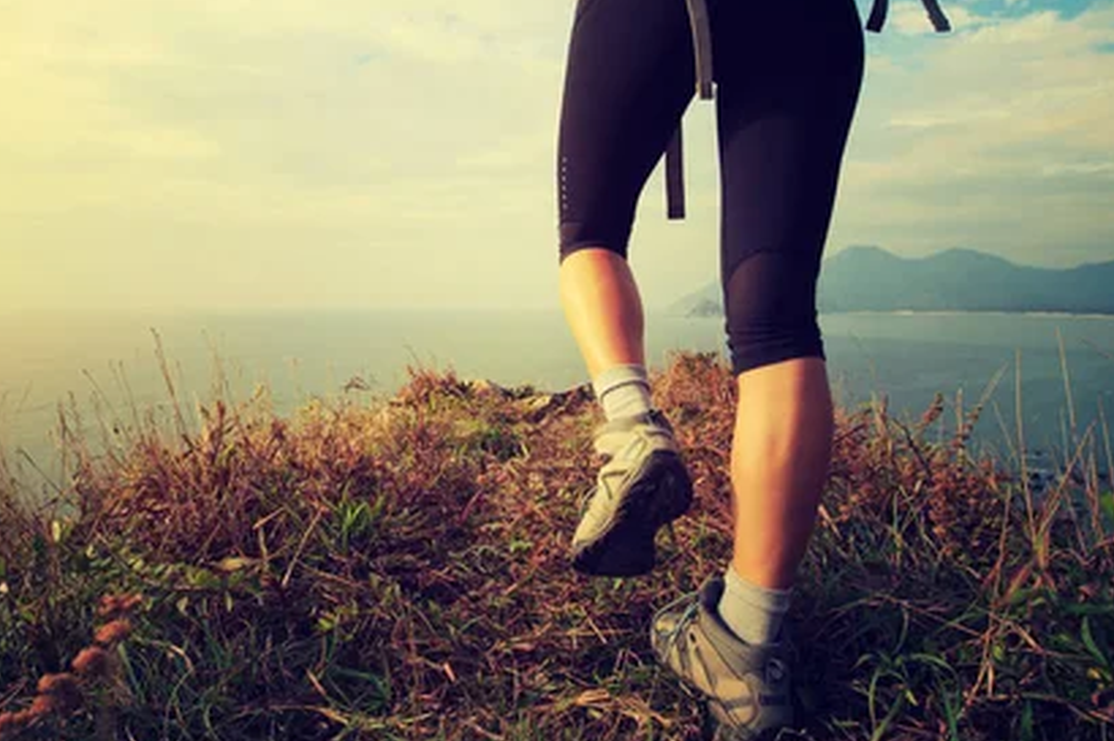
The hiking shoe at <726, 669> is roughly 115 mm across.
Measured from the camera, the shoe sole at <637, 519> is 894 mm away.
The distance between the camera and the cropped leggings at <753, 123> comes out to 944 mm.
